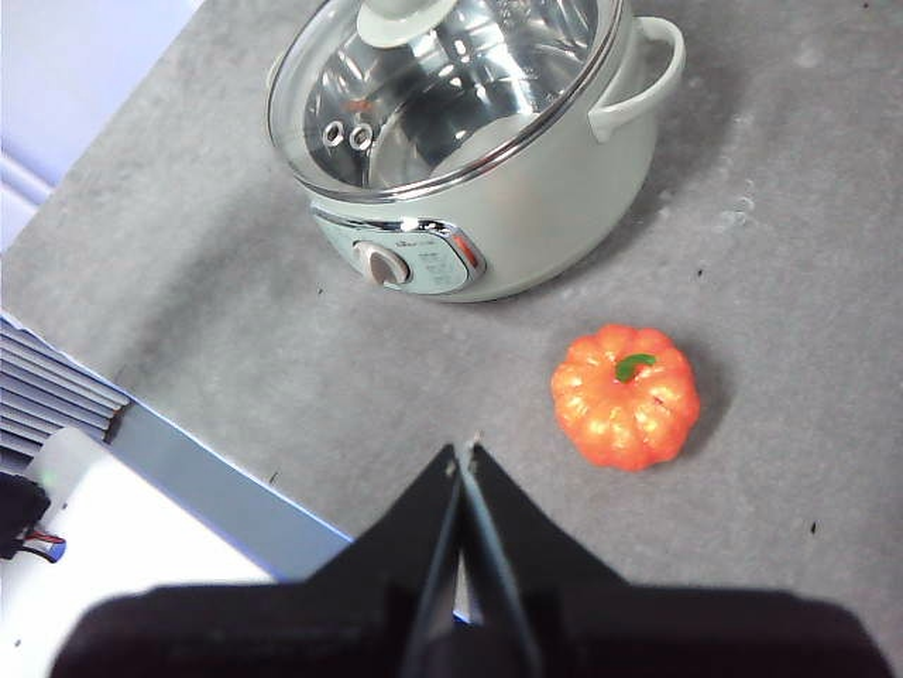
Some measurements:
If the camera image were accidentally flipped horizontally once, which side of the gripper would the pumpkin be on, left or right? Left
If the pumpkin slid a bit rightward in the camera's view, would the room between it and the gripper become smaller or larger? Larger
